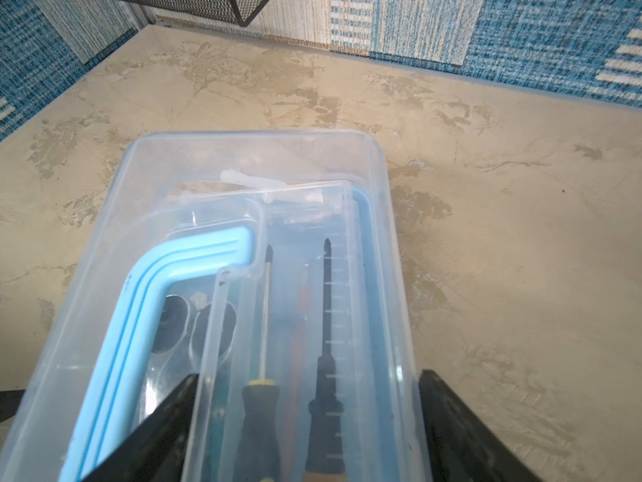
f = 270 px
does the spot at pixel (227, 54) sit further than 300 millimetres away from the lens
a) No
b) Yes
b) Yes

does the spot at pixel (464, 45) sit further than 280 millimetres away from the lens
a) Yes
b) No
a) Yes

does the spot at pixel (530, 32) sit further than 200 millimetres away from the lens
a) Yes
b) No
a) Yes

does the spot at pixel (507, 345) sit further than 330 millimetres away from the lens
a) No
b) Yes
a) No

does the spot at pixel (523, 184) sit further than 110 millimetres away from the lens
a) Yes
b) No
a) Yes

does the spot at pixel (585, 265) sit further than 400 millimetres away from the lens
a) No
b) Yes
a) No

